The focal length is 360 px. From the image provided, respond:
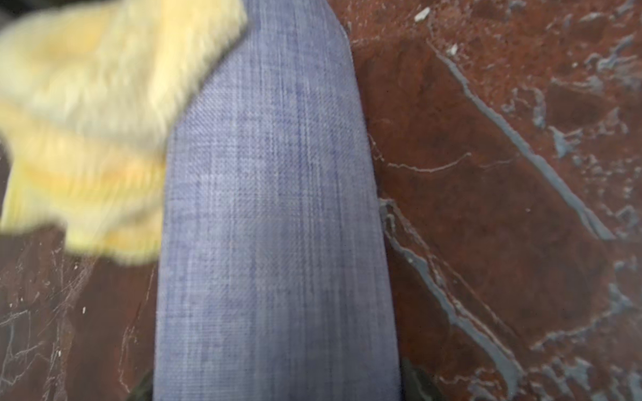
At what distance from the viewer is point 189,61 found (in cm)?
8.1

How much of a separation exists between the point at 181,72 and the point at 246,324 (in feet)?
0.180

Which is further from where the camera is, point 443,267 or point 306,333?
point 443,267

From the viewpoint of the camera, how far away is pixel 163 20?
81 millimetres

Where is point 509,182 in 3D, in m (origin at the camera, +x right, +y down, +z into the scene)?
(0.051, -0.005, 0.105)

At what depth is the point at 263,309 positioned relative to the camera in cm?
7.5

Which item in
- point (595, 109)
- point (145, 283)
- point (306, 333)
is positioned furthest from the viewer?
point (145, 283)

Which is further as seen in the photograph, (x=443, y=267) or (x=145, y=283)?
(x=145, y=283)

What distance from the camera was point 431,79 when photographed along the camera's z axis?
119mm

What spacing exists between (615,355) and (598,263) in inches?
0.76

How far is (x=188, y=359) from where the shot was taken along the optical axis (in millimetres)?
72

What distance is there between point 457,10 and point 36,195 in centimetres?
13.8

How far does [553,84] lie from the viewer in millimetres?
104

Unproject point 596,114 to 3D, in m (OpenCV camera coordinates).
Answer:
(0.070, -0.021, 0.098)

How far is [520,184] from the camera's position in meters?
0.104

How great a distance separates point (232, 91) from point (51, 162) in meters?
0.050

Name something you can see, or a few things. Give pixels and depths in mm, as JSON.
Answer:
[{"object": "blue-grey woven-fabric eyeglass case", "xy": [270, 225], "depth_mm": 79}]

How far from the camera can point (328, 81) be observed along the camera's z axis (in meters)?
0.098
